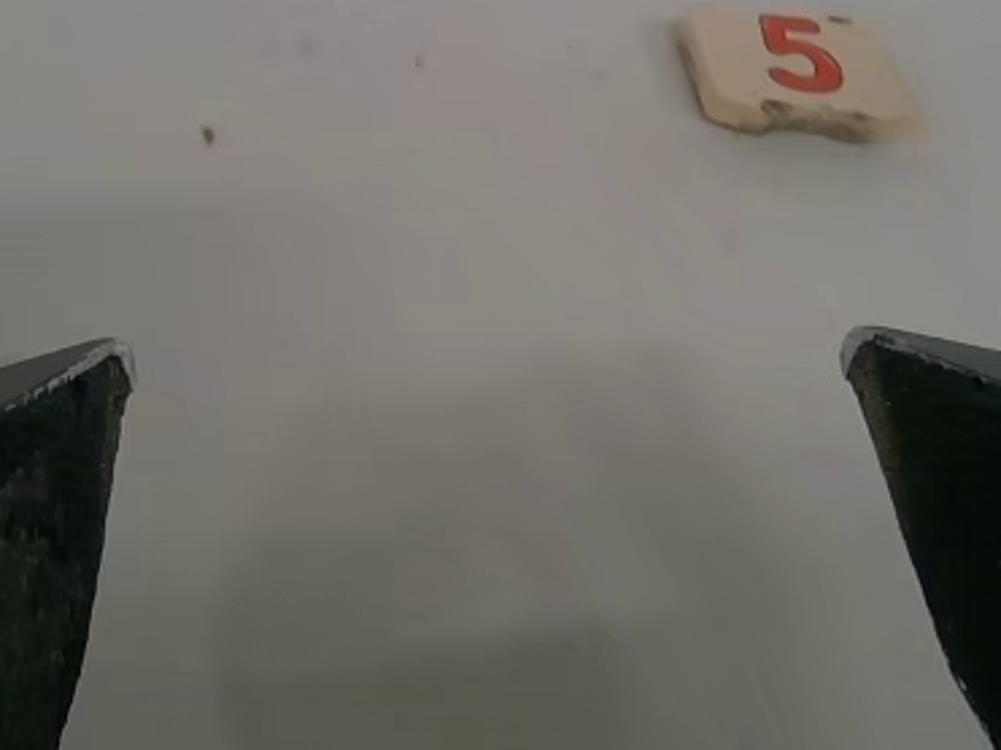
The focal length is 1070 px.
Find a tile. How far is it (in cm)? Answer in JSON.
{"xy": [786, 71], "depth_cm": 17.8}
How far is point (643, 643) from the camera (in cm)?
11.3
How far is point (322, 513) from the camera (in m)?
0.118
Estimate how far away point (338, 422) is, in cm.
12.6
